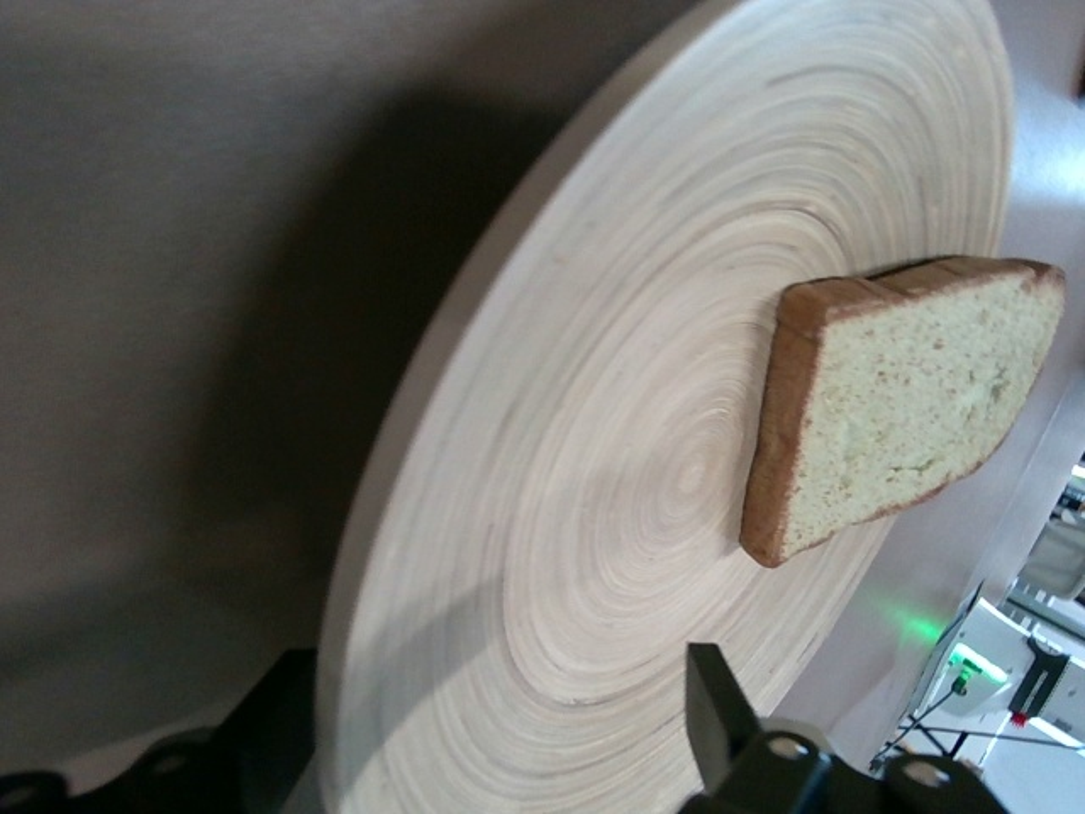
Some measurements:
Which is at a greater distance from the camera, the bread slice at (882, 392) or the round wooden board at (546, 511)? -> The bread slice.
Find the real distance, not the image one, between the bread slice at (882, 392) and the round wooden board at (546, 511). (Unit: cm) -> 14.3cm.
